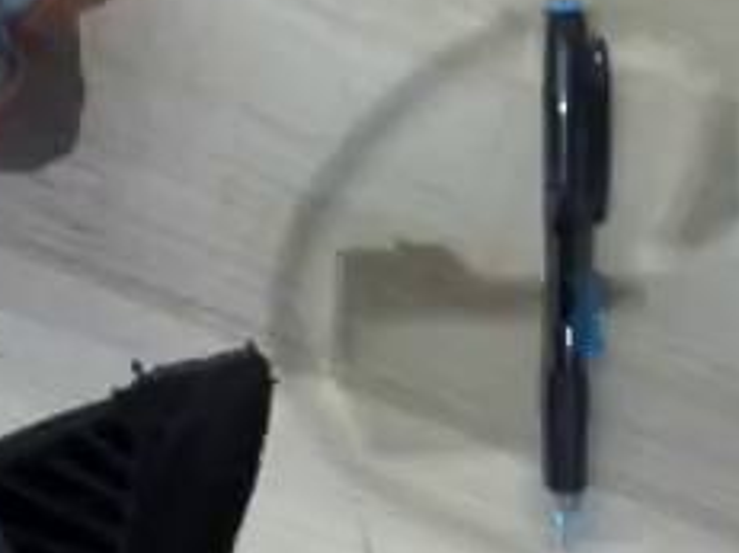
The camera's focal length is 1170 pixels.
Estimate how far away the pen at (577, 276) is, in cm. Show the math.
True size ≈ 13.0 cm
Edge pixels: (577, 4), (577, 503)
Size in pixels = 503 - 4 = 499 px
Distance = focal length · true size / size in pixels = 1170 · 13.0 / 499 = 30.5 cm
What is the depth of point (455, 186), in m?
0.307
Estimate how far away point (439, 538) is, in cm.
32.9
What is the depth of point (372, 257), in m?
0.312
